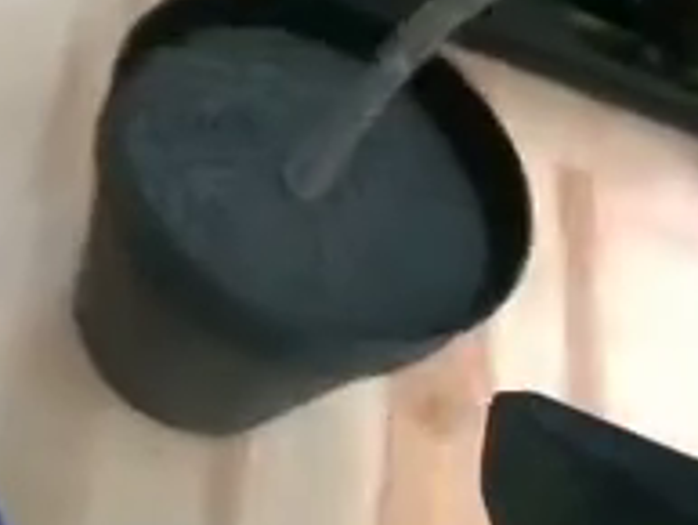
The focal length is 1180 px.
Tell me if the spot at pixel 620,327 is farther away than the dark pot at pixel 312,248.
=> yep
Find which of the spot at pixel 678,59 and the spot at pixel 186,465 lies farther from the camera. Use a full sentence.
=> Looking at the spot at pixel 678,59 and the spot at pixel 186,465, the one further back is the spot at pixel 678,59.
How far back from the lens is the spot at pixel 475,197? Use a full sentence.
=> In camera coordinates, the spot at pixel 475,197 has a depth of 0.350 meters.
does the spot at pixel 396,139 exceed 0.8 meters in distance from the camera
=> nope
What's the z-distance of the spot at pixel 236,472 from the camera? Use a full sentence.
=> From where the picture was taken, the spot at pixel 236,472 is about 0.367 meters away.
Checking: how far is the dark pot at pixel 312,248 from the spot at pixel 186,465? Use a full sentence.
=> The direct distance between the dark pot at pixel 312,248 and the spot at pixel 186,465 works out to 0.089 meters.
